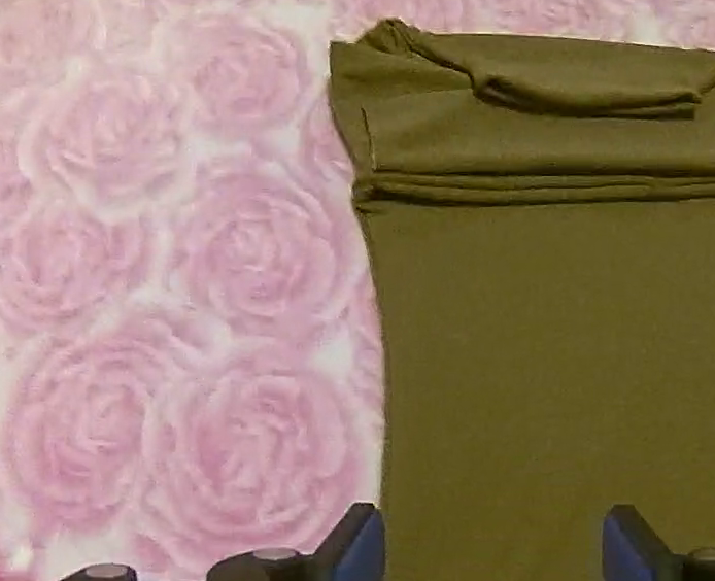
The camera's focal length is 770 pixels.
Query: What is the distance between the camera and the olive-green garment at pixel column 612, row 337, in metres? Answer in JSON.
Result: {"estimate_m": 0.454}
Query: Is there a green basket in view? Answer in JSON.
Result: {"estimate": false}
